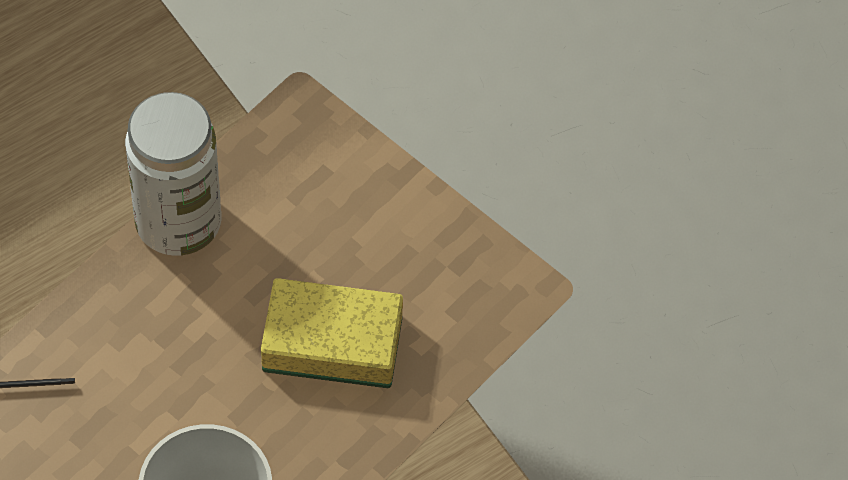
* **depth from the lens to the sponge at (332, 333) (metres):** 2.5
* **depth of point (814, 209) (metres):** 3.5
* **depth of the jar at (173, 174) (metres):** 2.4
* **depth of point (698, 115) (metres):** 3.5
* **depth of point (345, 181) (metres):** 2.6
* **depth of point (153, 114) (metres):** 2.4
